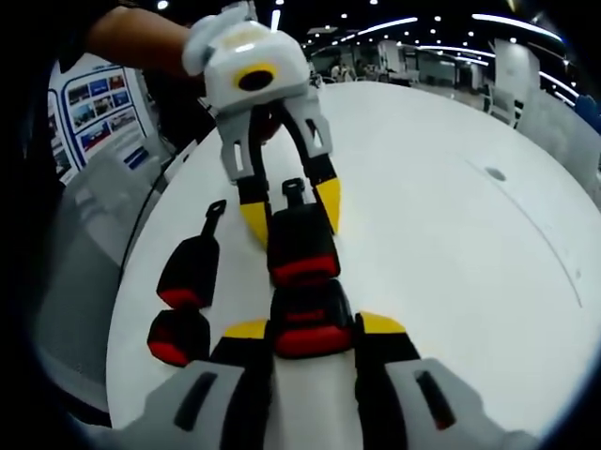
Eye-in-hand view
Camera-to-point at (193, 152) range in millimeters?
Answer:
The depth is 516 mm.
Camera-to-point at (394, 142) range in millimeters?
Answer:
The depth is 304 mm.
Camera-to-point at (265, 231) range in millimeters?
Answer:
The depth is 168 mm.
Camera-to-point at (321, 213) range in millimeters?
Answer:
The depth is 165 mm.
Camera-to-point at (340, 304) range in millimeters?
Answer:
The depth is 110 mm.
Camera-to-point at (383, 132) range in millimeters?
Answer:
The depth is 343 mm.
